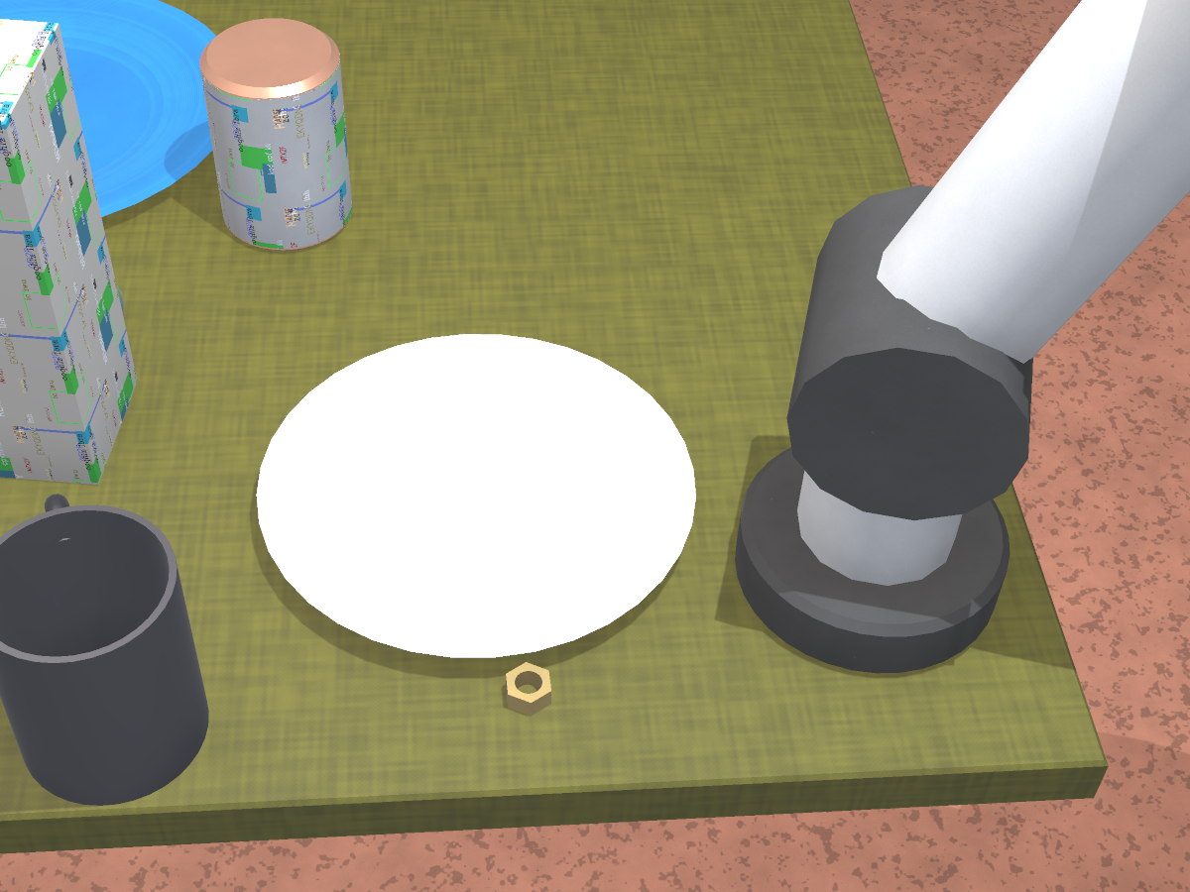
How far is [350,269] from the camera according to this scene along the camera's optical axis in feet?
3.129

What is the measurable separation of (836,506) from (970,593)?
77 mm

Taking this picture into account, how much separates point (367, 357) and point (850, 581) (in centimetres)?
28.2

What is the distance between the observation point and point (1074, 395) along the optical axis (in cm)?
178.7

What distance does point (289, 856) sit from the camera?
1.378 meters

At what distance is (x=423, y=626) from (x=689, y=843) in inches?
27.51

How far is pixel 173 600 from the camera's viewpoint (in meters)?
0.665

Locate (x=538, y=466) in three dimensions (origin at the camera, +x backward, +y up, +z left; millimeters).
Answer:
(-849, -10, 28)

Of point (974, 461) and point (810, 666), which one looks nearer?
point (974, 461)

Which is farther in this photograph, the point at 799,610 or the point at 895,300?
the point at 799,610

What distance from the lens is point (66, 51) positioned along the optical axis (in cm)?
108.5

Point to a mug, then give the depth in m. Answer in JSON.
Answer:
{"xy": [117, 691], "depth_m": 0.661}

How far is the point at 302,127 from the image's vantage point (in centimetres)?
90.3

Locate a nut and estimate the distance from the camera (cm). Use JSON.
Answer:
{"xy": [528, 678], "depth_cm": 75.8}

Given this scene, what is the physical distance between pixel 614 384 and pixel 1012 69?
150.6 centimetres

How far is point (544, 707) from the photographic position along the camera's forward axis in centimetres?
75.2

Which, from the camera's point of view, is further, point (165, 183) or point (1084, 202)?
point (165, 183)

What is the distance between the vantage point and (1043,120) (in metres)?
0.594

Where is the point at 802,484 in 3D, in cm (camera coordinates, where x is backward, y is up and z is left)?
(-77.8, -1.8, -9.5)
